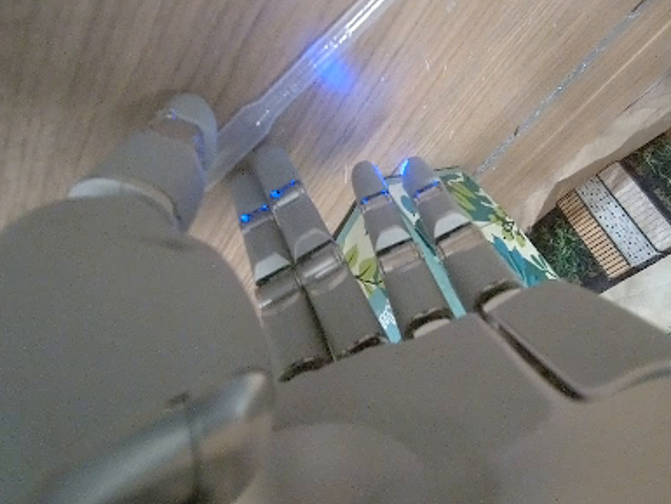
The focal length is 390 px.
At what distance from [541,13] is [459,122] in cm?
7.0

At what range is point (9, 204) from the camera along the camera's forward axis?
13.0 centimetres

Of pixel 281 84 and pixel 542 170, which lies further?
pixel 542 170

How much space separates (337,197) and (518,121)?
17.6 centimetres

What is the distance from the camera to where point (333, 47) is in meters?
0.147

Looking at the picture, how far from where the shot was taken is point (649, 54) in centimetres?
36.6

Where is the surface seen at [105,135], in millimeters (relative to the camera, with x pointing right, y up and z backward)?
(-72, 34, -128)

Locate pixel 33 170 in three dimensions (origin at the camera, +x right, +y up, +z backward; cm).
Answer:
(-9.2, 2.3, -12.5)

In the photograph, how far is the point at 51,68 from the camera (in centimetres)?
10.6

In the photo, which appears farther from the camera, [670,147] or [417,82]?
[670,147]

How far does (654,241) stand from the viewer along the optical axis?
1.507 ft

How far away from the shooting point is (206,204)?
17.9 centimetres

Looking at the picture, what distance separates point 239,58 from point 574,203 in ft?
1.743

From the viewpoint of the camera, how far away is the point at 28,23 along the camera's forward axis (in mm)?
96

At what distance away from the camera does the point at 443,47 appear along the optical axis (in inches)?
7.23

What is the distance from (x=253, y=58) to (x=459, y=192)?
0.188 meters

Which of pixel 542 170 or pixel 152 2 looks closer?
pixel 152 2

